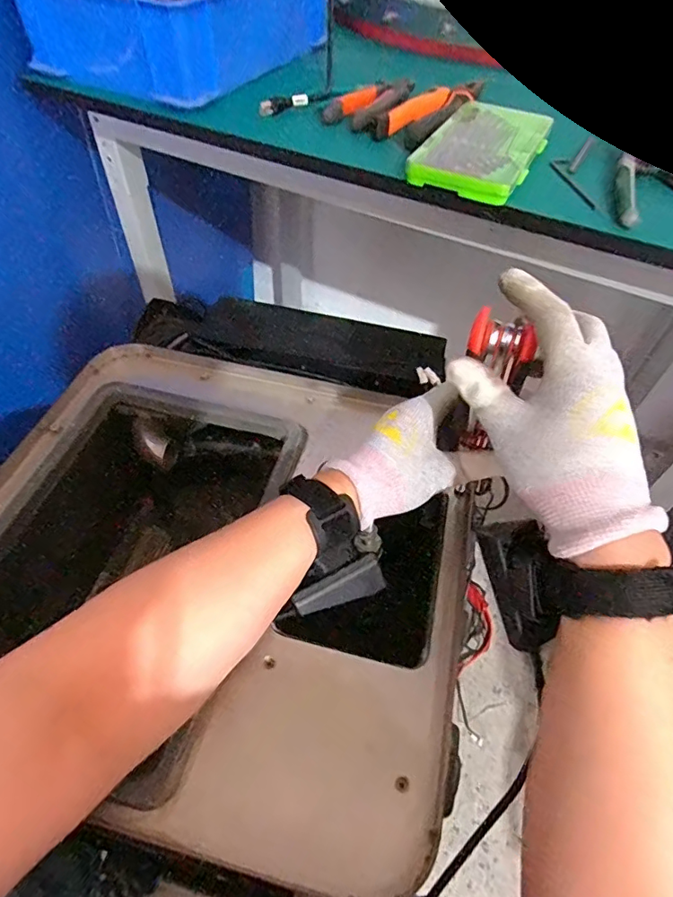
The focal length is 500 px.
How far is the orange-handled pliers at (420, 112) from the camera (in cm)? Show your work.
Edge pixels: (372, 135), (482, 84)
Real size parallel to the image plane ≈ 13.3 cm
Apparent size = √((482 - 372)² + (135 - 84)²) = 121 px
Depth = focal length × real size / apparent size = 500 × 13.3 / 121 = 55.0 cm
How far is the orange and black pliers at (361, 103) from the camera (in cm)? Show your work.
Edge pixels: (321, 116), (413, 88)
Real size parallel to the image plane ≈ 11.1 cm
Apparent size = √((413 - 321)² + (116 - 88)²) = 96 px
Depth = focal length × real size / apparent size = 500 × 11.1 / 96 = 57.8 cm
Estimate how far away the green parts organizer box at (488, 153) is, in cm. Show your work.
Edge pixels: (416, 149), (526, 177)
Real size parallel to the image plane ≈ 11.3 cm
Apparent size = √((526 - 416)² + (177 - 149)²) = 114 px
Depth = focal length × real size / apparent size = 500 × 11.3 / 114 = 49.6 cm
